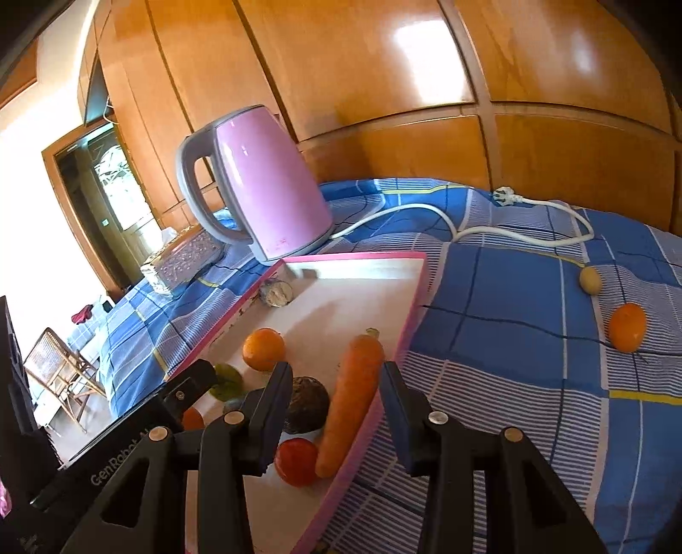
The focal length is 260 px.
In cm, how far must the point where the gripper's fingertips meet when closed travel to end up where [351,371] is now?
3.4

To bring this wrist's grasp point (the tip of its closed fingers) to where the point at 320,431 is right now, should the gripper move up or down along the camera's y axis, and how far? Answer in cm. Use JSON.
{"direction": "down", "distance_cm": 5.3}

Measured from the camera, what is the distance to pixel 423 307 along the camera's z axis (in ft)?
0.74

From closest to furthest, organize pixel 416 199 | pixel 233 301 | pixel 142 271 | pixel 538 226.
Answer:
pixel 538 226 → pixel 233 301 → pixel 416 199 → pixel 142 271

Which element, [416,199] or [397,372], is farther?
[416,199]

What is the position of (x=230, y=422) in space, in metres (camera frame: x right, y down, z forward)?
(-0.034, 0.041, 0.073)

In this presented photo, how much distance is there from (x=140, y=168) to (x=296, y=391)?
1.48m

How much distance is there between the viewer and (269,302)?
0.28 metres

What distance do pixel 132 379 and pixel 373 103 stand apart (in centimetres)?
58.8

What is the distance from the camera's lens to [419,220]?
355 millimetres

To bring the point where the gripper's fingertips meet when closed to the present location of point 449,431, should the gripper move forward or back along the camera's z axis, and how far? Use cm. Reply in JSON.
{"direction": "back", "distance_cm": 6.2}

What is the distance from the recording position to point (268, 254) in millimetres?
385

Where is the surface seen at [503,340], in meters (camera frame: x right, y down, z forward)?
(0.130, 0.034, 0.171)

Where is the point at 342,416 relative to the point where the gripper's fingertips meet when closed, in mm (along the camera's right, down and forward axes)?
(3, 33, 10)

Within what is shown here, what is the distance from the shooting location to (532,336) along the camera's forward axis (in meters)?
0.16

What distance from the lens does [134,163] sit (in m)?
0.96

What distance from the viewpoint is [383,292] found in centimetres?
25.3

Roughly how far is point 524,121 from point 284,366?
1.448ft

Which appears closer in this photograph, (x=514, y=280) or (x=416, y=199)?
(x=514, y=280)

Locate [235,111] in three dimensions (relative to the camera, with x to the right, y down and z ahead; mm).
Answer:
(-141, -258, 278)

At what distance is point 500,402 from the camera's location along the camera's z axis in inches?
5.37

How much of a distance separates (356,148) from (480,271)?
0.35m

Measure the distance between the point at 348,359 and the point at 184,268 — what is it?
46.6cm

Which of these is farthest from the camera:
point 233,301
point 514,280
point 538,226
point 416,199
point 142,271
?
point 142,271

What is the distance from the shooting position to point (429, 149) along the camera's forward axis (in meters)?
0.37

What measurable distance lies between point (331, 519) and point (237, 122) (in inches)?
16.66

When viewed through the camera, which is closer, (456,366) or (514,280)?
(456,366)
